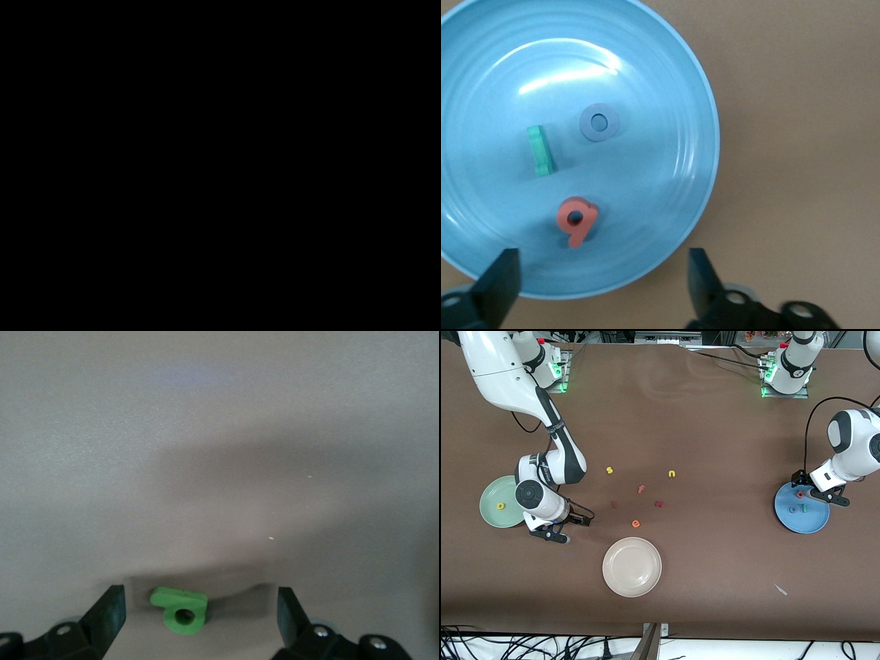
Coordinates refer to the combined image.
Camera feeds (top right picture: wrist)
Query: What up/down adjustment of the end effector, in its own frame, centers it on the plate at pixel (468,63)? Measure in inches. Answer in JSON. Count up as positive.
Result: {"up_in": 4.2}
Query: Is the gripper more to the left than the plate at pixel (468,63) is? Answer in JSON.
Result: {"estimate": false}
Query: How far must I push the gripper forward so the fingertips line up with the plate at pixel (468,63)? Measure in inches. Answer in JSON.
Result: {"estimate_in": 1.3}
